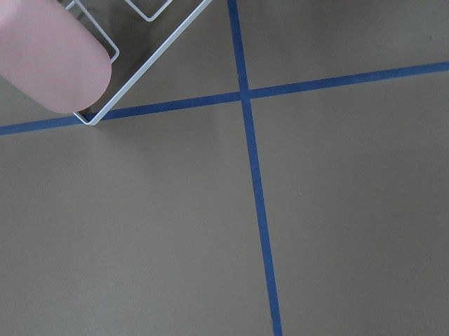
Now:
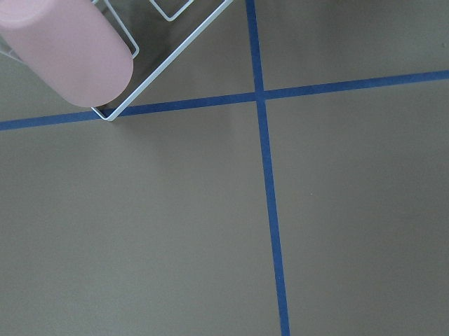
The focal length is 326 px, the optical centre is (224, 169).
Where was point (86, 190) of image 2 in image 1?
[71, 196]
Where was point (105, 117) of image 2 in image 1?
[87, 121]
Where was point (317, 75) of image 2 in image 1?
[302, 73]
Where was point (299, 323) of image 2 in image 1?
[292, 325]
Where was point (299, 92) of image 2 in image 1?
[285, 90]
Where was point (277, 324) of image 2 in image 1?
[269, 326]
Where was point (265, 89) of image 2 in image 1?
[250, 88]
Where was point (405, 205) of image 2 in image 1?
[395, 202]
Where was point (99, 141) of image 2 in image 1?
[83, 146]
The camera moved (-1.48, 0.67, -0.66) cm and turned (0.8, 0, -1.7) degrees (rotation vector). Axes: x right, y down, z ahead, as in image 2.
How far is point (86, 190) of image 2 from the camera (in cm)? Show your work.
Match in image 1: (71, 196)
Lens distortion: small
With the camera's turn undone = (71, 196) rotated by (-0.8, 0, 1.7) degrees = (70, 196)
Disparity in x = 70 - 86 = -16 px
Pixels from centre = 70 - 224 = -154 px
Depth = (focal length × move right - pixels from centre × move ahead) / disparity = (326 × (-1.48) - (-154) × (-0.66)) / (-16) = (-482.48 - 101.64) / (-16) = -584.12 / (-16) = 36.5 cm
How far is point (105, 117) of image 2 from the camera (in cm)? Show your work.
Match in image 1: (87, 121)
Lens distortion: small
With the camera's turn undone = (87, 121) rotated by (-0.8, 0, 1.7) degrees = (89, 122)
Disparity in x = 89 - 105 = -16 px
Pixels from centre = 89 - 224 = -135 px
Depth = (focal length × move right - pixels from centre × move ahead) / disparity = (326 × (-1.48) - (-135) × (-0.66)) / (-16) = (-482.48 - 89.1) / (-16) = -571.58 / (-16) = 35.7 cm
